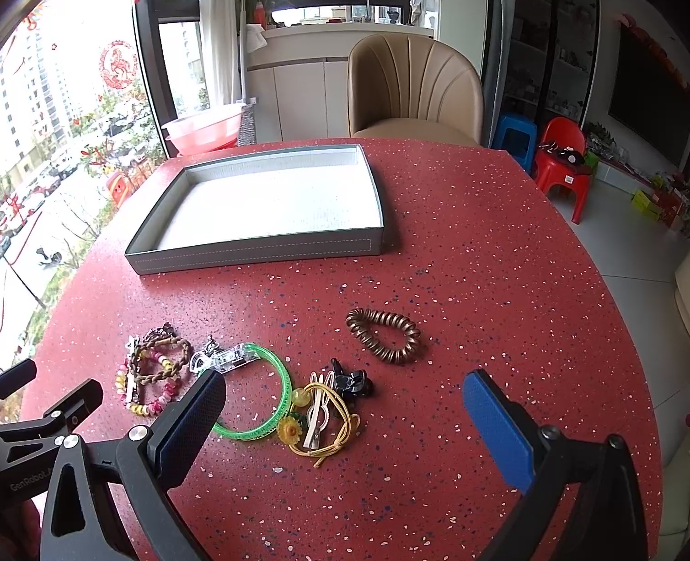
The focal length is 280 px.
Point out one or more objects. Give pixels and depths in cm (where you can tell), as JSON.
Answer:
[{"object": "white clip", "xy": [321, 419], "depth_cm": 17.6}, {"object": "pink-and-yellow coil bracelet", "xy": [147, 402]}, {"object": "braided tan bracelet", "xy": [163, 346]}, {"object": "green bangle", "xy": [259, 399]}, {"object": "grey tray", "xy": [259, 250], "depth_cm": 26.4}, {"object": "tan chair", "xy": [414, 94], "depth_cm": 93.4}]

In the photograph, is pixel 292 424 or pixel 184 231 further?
pixel 184 231

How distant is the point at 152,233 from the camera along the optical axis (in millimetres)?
304

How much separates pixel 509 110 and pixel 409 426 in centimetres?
208.0

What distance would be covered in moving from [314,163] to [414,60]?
884mm

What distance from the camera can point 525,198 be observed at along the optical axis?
1.229 feet

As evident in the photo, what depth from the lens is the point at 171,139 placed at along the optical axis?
925 mm

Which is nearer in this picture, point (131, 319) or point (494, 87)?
point (131, 319)

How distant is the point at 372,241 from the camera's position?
0.266m

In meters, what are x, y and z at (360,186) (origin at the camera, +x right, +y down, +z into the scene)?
(0.021, -0.128, 0.368)

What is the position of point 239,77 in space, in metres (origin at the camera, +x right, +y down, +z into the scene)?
(-0.593, -1.159, 1.208)

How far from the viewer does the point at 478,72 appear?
1121 mm

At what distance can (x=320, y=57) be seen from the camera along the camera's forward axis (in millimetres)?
1199

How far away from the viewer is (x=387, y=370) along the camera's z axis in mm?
202

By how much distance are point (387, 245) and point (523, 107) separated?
6.724 ft

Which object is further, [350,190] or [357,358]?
[350,190]

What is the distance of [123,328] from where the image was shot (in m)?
0.226

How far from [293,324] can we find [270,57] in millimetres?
1645
